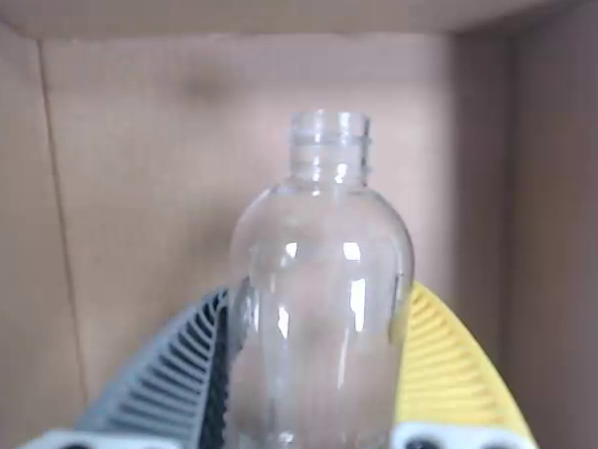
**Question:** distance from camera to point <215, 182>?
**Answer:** 14.7 centimeters or so.

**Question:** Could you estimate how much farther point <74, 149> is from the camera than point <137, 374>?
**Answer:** Roughly 3.0 centimeters farther from the camera.

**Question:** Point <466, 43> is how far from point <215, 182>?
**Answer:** Around 9.7 centimeters.

